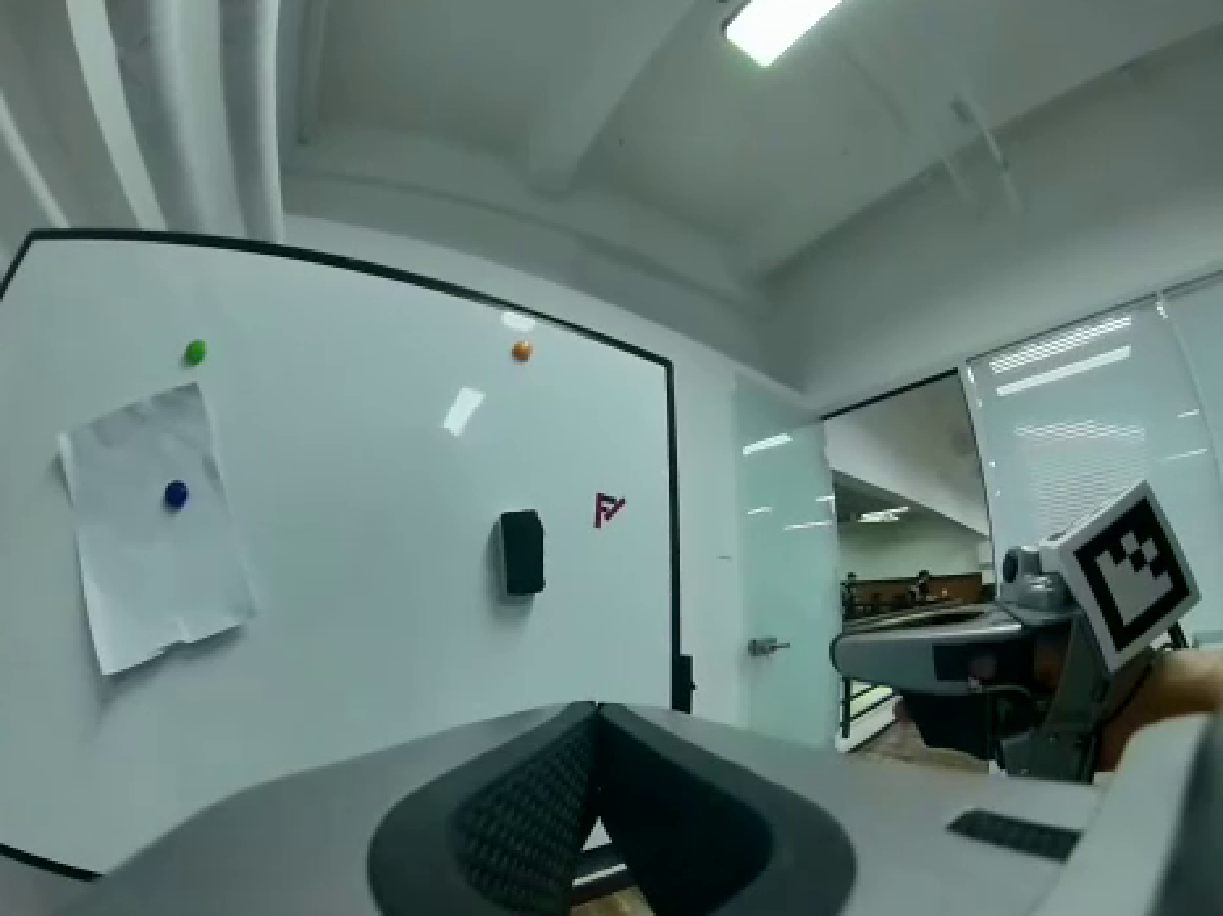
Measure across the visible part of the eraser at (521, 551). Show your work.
Physical size: about 11.0 cm
Endpoints: (520, 513), (524, 594)
Apparent size = sqrt((524 - 520)^2 + (594 - 513)^2) = 81 px
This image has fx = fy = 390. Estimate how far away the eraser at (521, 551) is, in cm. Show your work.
Depth = focal length * physical size / apparent size = 390 * 11.0 / 81 = 53.0 cm
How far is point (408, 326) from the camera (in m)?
0.517
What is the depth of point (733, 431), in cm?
201.0
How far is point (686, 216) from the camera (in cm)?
219.8
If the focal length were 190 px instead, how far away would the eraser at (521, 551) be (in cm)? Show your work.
Depth = focal length * physical size / apparent size = 190 * 11.0 / 81 = 25.8 cm
